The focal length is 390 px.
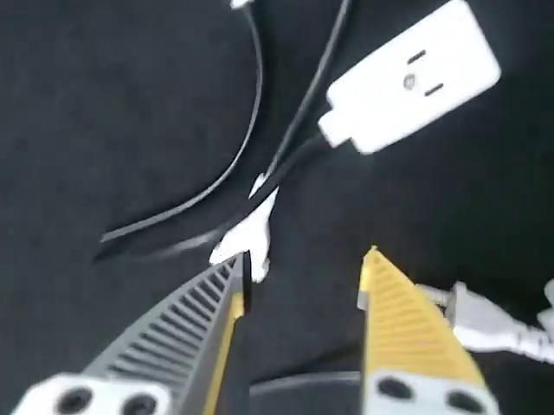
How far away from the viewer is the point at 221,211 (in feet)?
0.552

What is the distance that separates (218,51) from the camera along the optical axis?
15.3 cm

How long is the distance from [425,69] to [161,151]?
105 millimetres

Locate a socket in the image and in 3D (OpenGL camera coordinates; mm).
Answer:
(411, 78), at (46, 40, -127)

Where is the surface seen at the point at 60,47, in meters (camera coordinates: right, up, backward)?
(-0.085, 0.064, -0.161)

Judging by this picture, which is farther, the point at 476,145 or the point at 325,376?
the point at 325,376

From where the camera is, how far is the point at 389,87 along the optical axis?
5.08 inches

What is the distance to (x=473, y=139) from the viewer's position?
5.82 inches

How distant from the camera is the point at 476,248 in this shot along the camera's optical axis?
15.7 centimetres

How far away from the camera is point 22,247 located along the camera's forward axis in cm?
18.6

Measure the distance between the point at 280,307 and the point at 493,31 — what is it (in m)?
0.135

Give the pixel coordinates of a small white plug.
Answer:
(247,243)

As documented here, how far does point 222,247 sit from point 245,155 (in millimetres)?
39

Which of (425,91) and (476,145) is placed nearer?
(425,91)

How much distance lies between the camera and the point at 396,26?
14.3 centimetres

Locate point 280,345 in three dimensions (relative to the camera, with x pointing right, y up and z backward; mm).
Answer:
(5, -65, -180)

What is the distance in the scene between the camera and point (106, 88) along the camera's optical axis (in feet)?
0.534

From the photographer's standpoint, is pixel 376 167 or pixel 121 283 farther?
pixel 121 283

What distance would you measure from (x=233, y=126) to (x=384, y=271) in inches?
3.35
